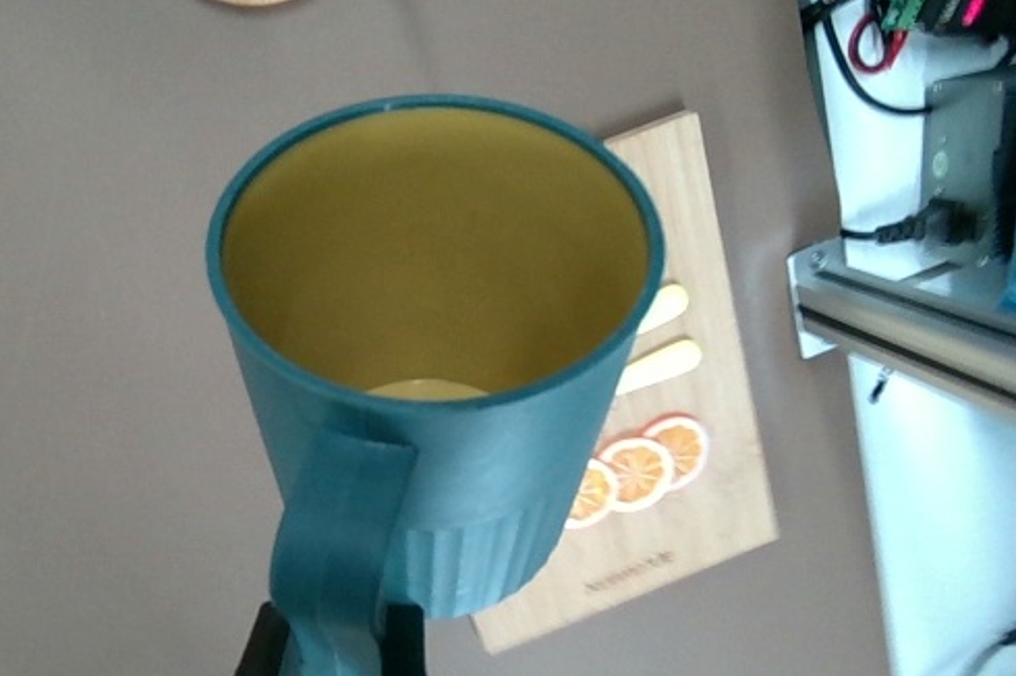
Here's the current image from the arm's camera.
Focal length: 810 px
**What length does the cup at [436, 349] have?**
0.107 m

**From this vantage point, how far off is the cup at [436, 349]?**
0.217 m

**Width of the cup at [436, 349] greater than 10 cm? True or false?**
false

